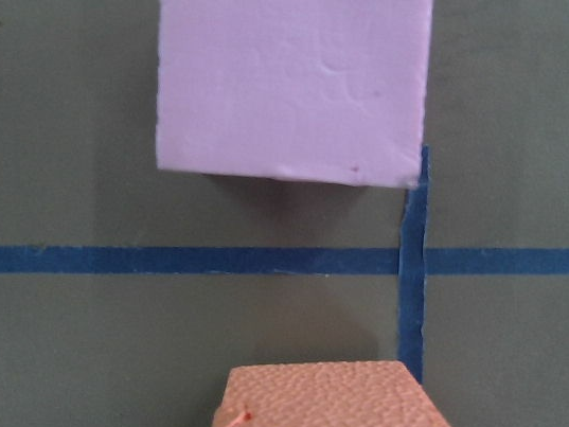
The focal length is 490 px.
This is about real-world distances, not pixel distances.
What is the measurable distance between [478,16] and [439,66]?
2.2 centimetres

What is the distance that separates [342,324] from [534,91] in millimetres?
108

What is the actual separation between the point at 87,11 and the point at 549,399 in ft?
0.714

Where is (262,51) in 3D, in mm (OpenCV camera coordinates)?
(-5, -37, 114)

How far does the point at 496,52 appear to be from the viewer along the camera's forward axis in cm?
17.3

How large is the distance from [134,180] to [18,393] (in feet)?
0.291

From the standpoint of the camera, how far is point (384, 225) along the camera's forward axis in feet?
0.579

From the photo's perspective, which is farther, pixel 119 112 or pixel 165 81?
pixel 119 112

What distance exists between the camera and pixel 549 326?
7.10 inches

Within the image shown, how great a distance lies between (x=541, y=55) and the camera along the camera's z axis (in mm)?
173

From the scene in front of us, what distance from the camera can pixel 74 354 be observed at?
0.583ft

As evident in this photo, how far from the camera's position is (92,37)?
0.170 m

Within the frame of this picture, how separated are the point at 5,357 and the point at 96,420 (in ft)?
0.130

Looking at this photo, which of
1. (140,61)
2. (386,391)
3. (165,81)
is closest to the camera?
(165,81)

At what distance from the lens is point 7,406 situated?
0.586 feet

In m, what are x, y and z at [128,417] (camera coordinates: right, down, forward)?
(-0.057, 0.075, 0.180)

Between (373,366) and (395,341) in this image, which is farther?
(395,341)

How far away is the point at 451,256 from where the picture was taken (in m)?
0.178

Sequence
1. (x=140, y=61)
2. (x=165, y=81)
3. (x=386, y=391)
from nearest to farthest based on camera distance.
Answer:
(x=165, y=81) → (x=386, y=391) → (x=140, y=61)

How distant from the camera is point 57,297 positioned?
0.176 metres

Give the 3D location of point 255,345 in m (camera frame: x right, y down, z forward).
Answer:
(-0.010, 0.048, 0.179)

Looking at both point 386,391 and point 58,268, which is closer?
point 386,391

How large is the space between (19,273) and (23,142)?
0.046m
